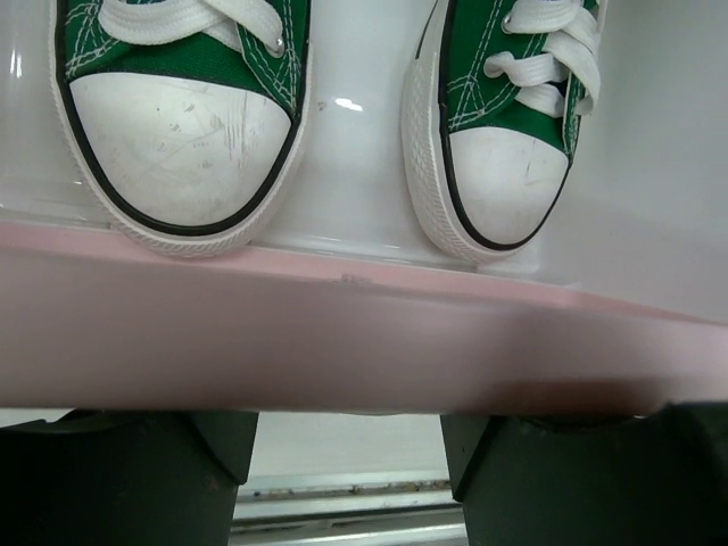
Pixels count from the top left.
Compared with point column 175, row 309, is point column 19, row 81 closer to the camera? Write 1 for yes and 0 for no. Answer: 0
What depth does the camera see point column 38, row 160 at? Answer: about 17.6 cm
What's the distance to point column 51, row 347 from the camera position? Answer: about 6.4 cm
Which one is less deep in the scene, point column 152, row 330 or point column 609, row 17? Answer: point column 152, row 330
